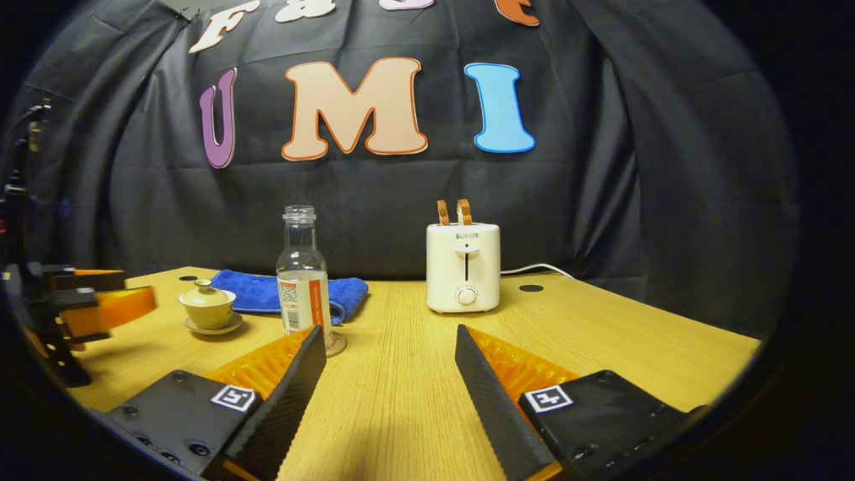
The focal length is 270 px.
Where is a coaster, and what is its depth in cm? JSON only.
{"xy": [237, 319], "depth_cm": 30.9}
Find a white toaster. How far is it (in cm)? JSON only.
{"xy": [462, 244], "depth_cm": 39.6}
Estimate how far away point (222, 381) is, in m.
0.069
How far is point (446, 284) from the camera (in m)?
0.407
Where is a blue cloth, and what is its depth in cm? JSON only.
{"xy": [251, 286], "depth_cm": 44.5}
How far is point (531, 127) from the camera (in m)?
0.579
